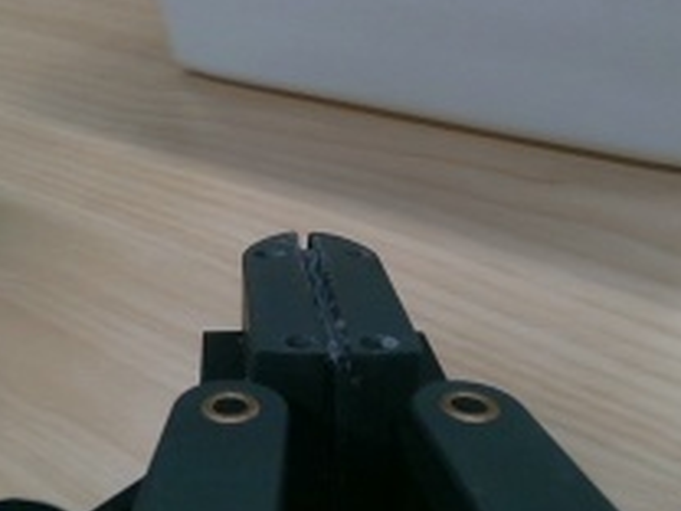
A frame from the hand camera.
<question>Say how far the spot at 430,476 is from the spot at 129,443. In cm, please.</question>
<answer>11.4 centimetres</answer>
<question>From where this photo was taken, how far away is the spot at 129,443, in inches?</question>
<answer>6.4 inches</answer>
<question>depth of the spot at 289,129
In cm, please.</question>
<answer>26.0 centimetres</answer>
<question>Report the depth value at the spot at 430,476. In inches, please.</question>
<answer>2.7 inches</answer>
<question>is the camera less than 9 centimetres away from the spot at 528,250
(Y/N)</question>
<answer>N</answer>
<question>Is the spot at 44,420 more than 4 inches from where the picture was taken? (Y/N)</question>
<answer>Y</answer>
